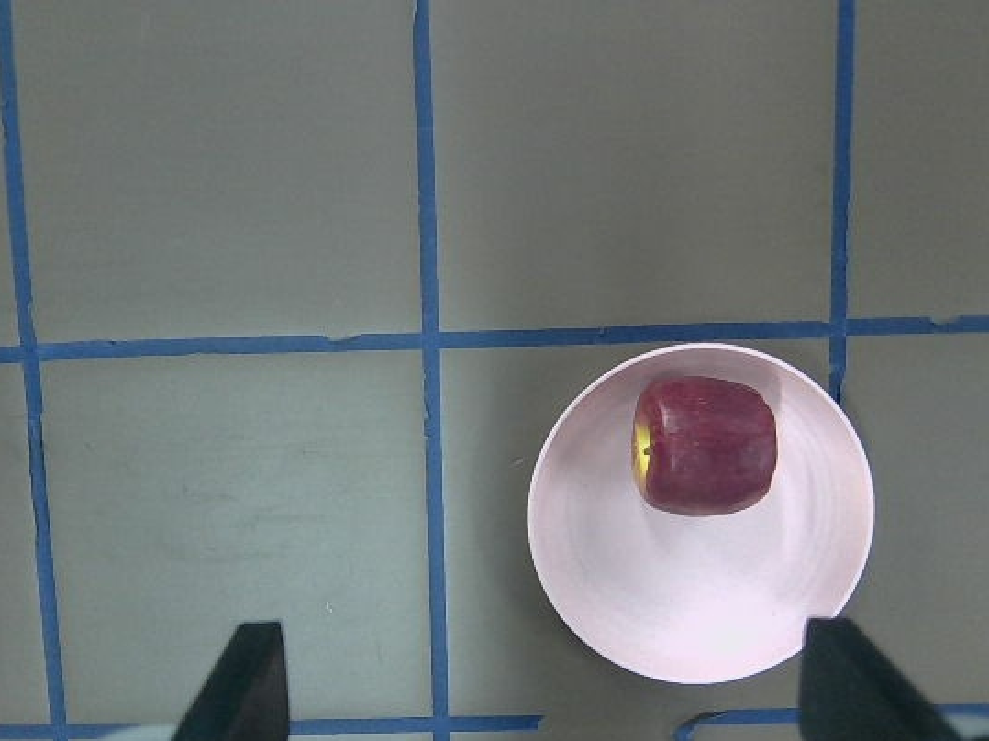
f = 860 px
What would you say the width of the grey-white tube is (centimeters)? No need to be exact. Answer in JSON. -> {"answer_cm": null}
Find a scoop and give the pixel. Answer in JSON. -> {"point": null}
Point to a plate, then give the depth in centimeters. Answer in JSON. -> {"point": [685, 608], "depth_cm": 51}
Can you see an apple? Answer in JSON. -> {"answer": true}
